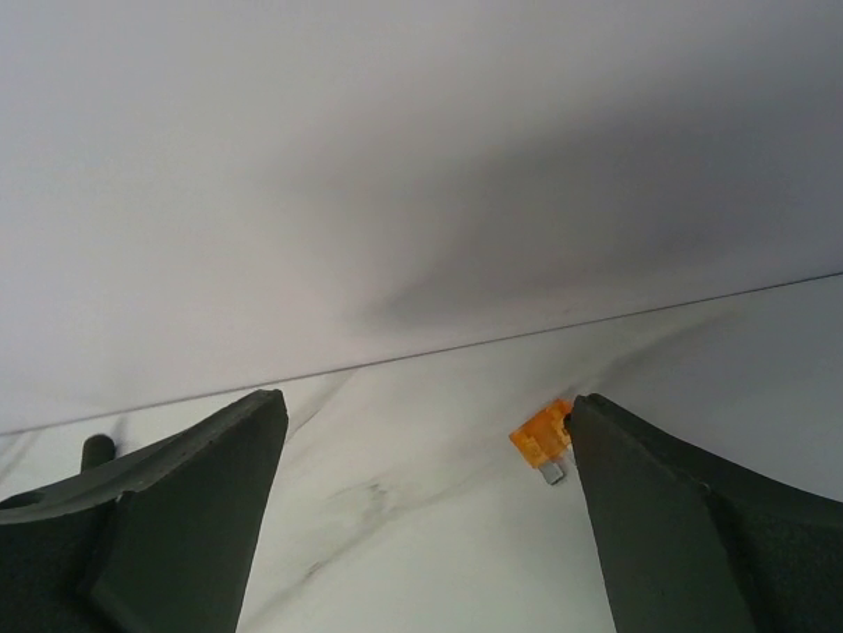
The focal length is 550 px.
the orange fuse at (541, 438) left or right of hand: right
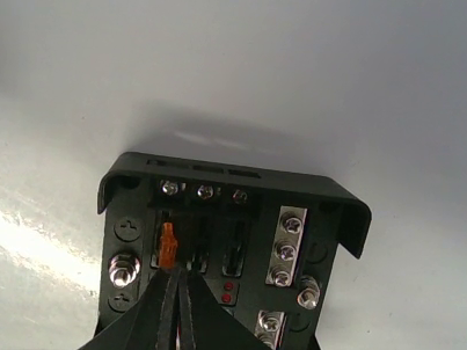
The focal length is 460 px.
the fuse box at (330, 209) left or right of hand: right
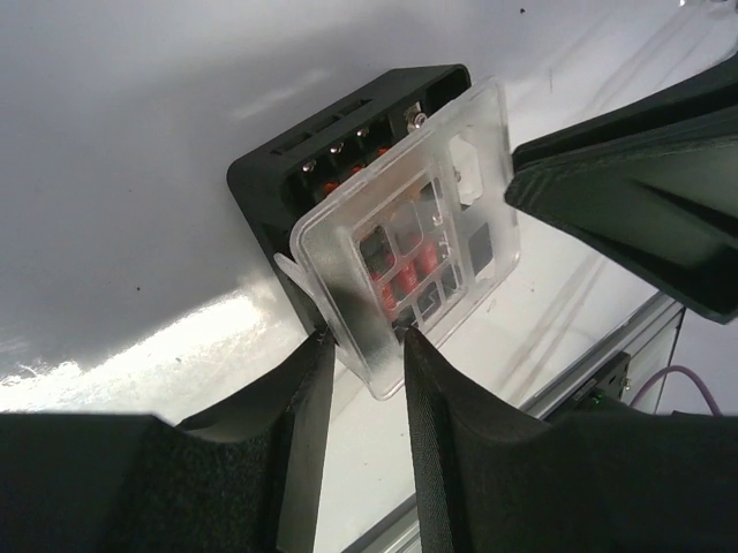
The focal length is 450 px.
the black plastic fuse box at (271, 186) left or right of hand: left
